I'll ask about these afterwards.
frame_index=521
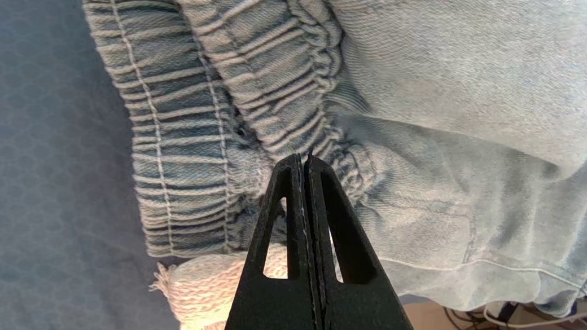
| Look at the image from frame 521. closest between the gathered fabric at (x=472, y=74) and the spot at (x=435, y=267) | gathered fabric at (x=472, y=74) |
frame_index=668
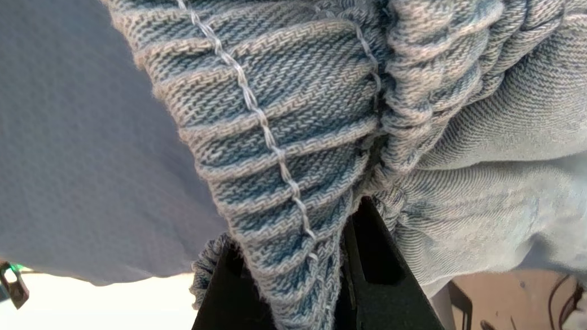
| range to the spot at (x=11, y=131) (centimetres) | 22.1 |
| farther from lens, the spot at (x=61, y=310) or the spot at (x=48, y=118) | spot at (x=61, y=310) |
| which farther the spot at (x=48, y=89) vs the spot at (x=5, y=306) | spot at (x=5, y=306) |
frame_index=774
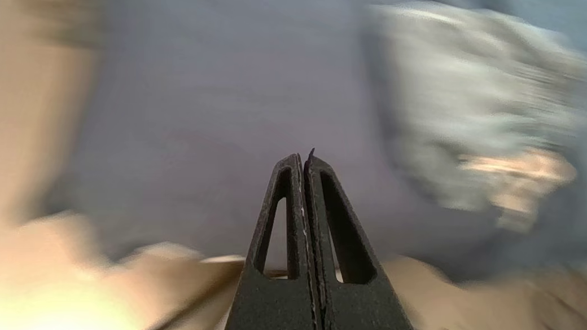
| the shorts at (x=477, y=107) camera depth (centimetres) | 51.4 |
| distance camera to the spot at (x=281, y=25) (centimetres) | 51.0 |
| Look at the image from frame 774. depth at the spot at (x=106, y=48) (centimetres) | 44.2 |
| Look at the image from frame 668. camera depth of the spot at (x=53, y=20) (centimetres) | 21.5 |
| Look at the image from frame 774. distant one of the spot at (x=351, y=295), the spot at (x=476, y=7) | spot at (x=476, y=7) |
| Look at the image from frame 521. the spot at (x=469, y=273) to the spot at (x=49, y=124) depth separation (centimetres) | 8.5 |
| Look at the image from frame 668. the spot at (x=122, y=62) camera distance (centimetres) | 22.9 |
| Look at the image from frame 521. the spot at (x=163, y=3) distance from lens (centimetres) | 12.0 |
